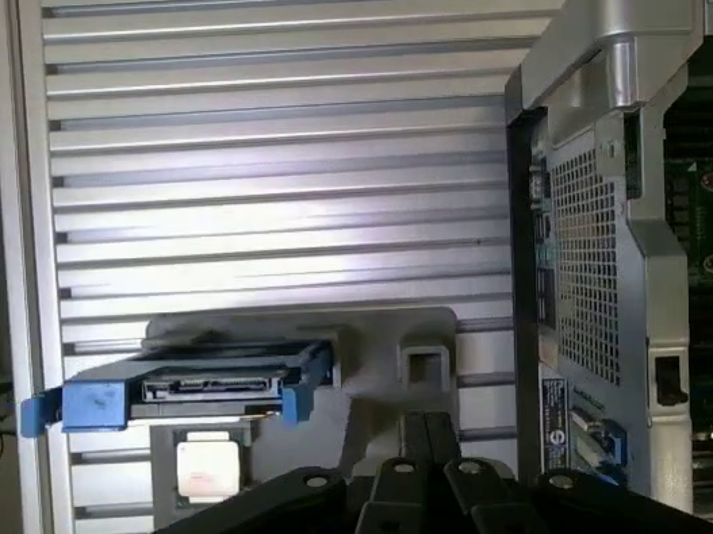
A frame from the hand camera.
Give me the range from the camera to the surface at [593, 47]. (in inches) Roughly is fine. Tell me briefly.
The distance between the lens and the surface at [593, 47] is 8 inches.
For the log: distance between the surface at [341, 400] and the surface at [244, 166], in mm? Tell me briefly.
The surface at [341, 400] and the surface at [244, 166] are 178 millimeters apart.
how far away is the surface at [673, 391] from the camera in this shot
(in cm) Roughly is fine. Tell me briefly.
Relative to the camera, the surface at [673, 391] sits at a depth of 20 centimeters.
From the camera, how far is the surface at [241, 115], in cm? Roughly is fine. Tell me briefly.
The distance between the lens and the surface at [241, 115] is 38 centimeters.
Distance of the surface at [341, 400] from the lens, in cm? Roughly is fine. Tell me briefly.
The surface at [341, 400] is at a depth of 37 centimeters.
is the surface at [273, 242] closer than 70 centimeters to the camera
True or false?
True
